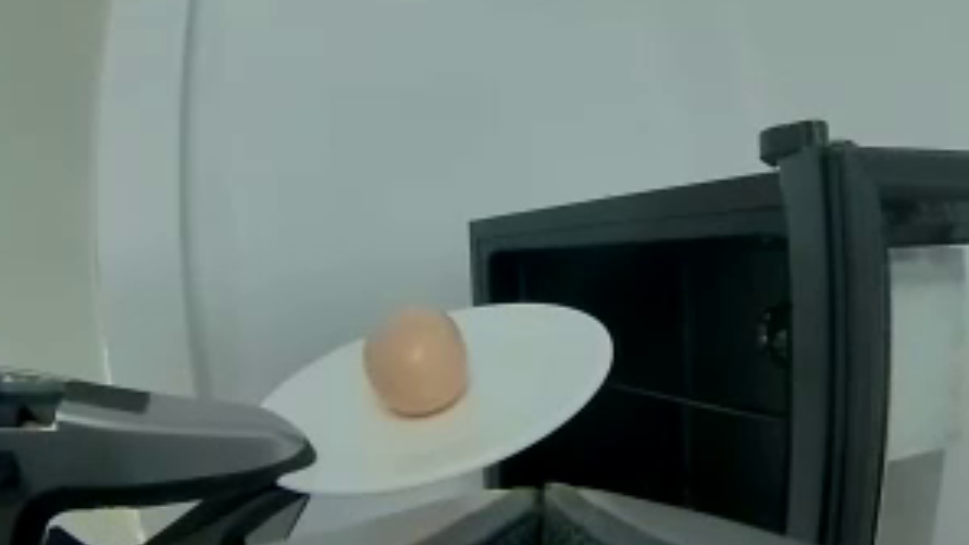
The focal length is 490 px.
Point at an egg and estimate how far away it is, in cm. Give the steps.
Location: (415, 360)
Edges: (374, 384), (462, 340)
Span in pixels = sqrt((462 - 374)^2 + (384 - 340)^2) = 98 px
Real span: about 3.3 cm
Depth = focal length * real span / span in pixels = 490 * 3.3 / 98 = 16.5 cm
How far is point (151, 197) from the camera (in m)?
0.475
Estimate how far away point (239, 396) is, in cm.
52.9
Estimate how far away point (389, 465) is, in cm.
13.4
